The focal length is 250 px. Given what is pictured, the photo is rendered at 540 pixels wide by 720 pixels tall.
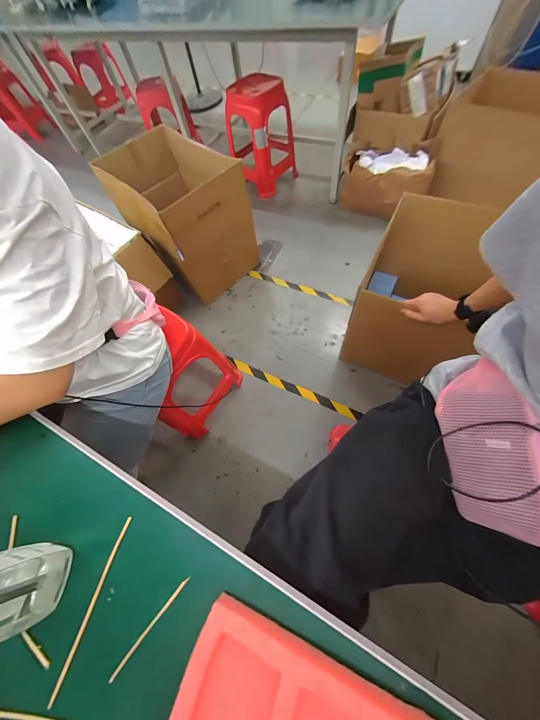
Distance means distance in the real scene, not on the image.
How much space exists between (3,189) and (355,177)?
1557mm

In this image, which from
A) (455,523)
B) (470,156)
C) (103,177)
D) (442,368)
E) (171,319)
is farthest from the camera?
(470,156)

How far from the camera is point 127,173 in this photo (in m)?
1.301

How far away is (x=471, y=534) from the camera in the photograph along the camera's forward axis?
352mm

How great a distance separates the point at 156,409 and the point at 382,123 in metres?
1.714

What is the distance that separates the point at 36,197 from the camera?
0.915 ft

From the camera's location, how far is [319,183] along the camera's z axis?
61.96 inches

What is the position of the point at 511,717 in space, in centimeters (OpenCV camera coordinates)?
(57.9, 85.6, 58.9)

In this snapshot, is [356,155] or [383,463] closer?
[383,463]

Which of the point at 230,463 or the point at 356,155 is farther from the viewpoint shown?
the point at 356,155

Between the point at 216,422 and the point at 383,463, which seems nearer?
the point at 383,463

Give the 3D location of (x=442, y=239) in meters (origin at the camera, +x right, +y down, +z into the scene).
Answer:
(0.657, -0.459, 0.938)

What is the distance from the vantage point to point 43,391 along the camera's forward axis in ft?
1.067

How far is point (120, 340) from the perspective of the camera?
51.4 centimetres

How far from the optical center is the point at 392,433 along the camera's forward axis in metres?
0.393

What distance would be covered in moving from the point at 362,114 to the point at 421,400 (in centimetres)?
159.3

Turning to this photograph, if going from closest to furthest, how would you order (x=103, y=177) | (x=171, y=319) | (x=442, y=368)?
1. (x=442, y=368)
2. (x=171, y=319)
3. (x=103, y=177)

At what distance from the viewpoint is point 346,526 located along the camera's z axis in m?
0.312

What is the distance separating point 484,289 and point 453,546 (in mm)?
482

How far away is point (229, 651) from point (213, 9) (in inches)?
87.10

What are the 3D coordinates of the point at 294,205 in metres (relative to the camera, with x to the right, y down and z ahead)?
(0.160, -1.015, 1.617)

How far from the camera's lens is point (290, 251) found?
1.448 meters

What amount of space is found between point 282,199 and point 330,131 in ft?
1.758
